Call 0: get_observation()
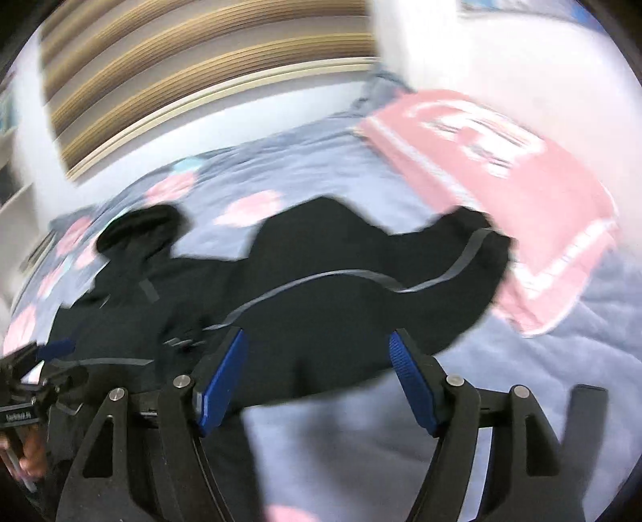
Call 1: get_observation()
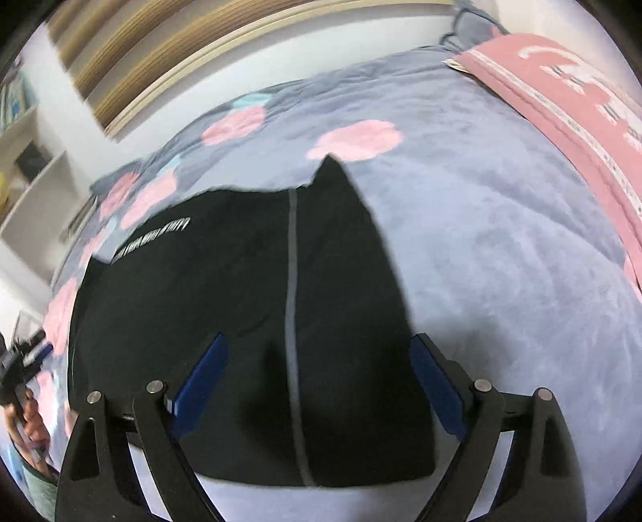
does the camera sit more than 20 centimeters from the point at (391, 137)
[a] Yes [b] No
a
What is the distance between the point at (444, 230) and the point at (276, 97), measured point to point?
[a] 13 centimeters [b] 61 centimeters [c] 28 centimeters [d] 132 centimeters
b
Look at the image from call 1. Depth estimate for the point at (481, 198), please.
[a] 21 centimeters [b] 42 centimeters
a
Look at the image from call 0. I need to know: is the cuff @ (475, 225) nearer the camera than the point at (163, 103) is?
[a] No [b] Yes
b
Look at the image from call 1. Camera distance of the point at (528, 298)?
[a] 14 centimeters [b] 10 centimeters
a
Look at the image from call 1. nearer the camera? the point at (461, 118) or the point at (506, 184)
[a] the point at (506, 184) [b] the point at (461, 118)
a
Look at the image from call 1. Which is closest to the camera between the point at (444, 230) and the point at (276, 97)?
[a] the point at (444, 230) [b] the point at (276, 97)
a
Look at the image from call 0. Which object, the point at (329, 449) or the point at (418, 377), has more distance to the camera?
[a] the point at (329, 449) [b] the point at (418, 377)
a
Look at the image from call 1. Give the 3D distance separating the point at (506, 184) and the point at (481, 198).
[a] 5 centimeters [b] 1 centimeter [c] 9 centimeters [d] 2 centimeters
a
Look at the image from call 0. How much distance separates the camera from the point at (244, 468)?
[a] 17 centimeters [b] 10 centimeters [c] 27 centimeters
a
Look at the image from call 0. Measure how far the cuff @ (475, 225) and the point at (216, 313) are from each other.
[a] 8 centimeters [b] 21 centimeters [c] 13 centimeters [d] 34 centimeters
d
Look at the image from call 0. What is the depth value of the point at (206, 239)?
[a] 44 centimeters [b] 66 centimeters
a
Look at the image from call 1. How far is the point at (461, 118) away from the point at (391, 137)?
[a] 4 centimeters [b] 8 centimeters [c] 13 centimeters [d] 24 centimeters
c
